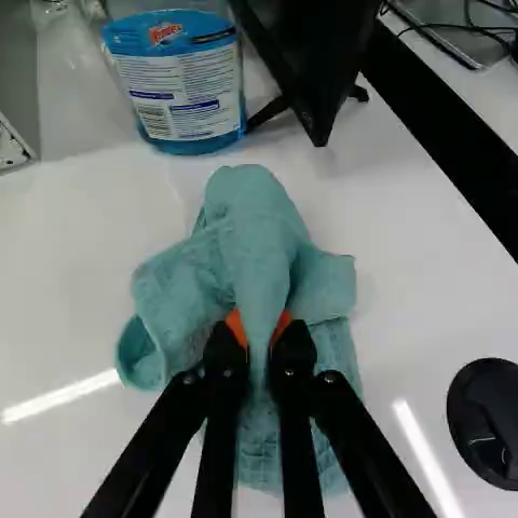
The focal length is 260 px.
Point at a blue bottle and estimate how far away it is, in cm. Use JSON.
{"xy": [179, 81], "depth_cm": 20.1}
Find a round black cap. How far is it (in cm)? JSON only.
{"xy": [503, 423], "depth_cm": 18.2}
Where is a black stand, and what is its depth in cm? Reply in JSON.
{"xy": [308, 64], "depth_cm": 19.6}
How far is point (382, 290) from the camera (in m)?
0.222
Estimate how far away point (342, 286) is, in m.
0.190
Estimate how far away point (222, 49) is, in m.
0.191
